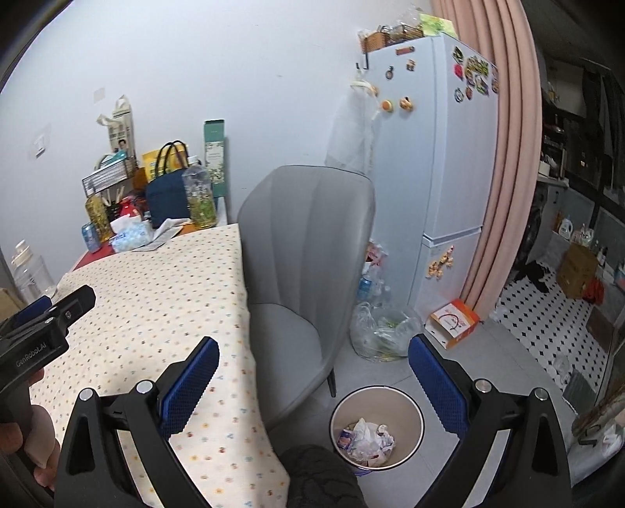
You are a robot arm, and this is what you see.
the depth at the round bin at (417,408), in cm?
That's 50.8 centimetres.
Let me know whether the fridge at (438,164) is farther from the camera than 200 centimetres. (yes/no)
No.
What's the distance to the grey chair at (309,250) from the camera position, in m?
Looks like 0.695 metres.
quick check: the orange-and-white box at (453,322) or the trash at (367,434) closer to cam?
The trash is nearer.
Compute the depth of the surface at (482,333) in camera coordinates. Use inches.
45.4 inches, roughly.
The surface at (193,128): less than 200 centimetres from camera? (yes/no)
Yes.
